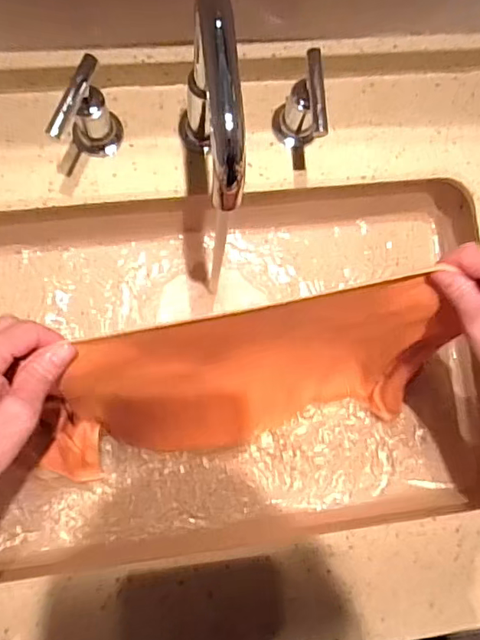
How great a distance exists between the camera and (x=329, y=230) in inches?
25.77

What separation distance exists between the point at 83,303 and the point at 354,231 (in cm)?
34.7

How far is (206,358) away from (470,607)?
1.187 ft

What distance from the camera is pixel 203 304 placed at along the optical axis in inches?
24.79

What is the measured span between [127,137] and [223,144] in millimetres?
246

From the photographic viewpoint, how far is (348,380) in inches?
24.11

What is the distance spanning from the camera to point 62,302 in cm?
60.9

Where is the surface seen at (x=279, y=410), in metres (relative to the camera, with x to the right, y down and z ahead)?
(0.047, 0.109, 0.617)

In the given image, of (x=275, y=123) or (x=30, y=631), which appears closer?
(x=30, y=631)

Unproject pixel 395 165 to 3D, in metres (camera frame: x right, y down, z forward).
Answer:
(0.168, -0.166, 0.555)

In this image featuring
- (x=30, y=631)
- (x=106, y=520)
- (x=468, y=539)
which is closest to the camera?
(x=30, y=631)

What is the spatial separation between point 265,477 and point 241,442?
51mm

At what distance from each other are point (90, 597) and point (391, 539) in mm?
292

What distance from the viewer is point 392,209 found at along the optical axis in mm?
651

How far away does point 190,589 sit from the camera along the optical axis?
1.580ft

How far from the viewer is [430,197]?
633mm

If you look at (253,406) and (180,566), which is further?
(253,406)

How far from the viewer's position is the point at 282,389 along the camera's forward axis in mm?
597

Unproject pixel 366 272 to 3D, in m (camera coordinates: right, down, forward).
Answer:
(0.160, -0.061, 0.653)

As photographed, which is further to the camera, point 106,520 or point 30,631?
point 106,520

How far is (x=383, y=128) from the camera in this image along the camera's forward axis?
55.7 centimetres

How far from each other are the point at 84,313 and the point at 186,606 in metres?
0.332

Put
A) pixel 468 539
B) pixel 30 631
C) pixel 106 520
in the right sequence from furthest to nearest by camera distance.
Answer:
pixel 106 520 → pixel 468 539 → pixel 30 631
